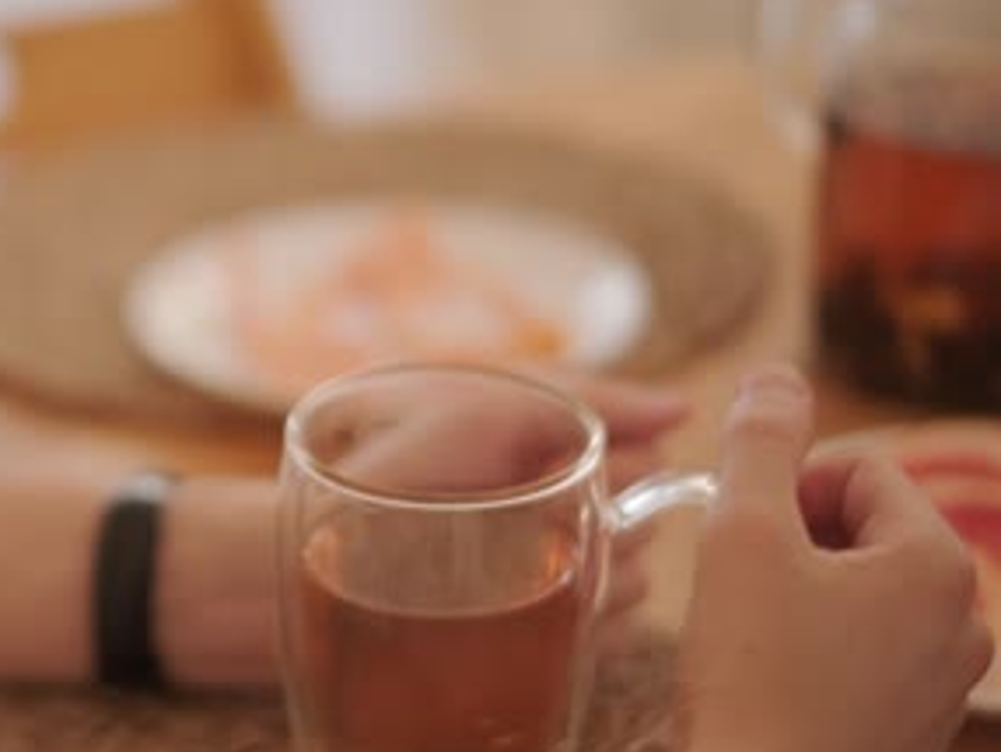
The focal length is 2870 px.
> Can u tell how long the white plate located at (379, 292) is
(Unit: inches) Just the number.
7.3
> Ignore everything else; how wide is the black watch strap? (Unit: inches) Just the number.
0.6
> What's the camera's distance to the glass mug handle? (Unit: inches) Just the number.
28.4
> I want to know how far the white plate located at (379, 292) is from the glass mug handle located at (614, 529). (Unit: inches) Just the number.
12.3
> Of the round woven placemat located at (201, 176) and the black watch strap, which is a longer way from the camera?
round woven placemat
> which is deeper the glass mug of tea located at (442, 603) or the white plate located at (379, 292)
white plate
